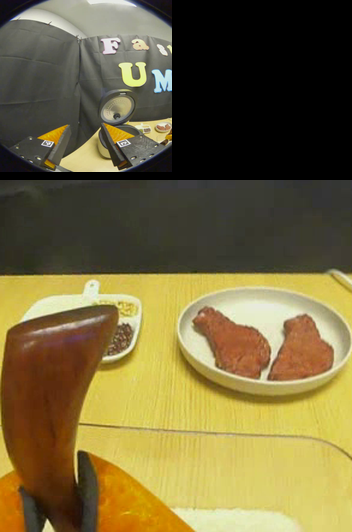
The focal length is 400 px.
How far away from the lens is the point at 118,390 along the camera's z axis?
399 millimetres

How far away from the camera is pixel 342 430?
1.105ft

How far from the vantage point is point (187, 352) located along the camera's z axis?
16.25 inches

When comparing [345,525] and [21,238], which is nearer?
[345,525]

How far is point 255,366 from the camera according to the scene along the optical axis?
40.5 cm

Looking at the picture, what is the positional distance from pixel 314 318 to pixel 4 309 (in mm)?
461

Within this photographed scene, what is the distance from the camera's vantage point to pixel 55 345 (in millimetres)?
89

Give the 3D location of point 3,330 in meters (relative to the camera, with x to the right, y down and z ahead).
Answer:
(-0.242, -0.037, 0.504)

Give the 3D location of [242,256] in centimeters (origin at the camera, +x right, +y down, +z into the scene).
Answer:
(13.9, -21.7, 74.3)

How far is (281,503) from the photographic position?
0.278 meters

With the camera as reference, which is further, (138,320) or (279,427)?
(138,320)

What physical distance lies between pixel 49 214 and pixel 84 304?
0.846ft

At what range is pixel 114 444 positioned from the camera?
1.103ft

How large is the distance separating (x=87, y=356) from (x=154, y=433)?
26.7 cm

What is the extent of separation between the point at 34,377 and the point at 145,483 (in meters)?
0.238

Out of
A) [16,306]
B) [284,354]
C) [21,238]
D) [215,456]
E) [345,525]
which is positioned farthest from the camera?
[21,238]

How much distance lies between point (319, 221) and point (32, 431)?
0.772 meters

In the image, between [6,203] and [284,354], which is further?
[6,203]

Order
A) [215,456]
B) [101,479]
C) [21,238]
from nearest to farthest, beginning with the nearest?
[101,479], [215,456], [21,238]

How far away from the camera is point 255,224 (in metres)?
0.707

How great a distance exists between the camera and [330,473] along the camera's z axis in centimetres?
29.8

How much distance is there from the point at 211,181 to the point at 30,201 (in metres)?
0.347

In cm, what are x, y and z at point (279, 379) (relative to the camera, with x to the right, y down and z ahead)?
(10.6, 3.0, 38.1)
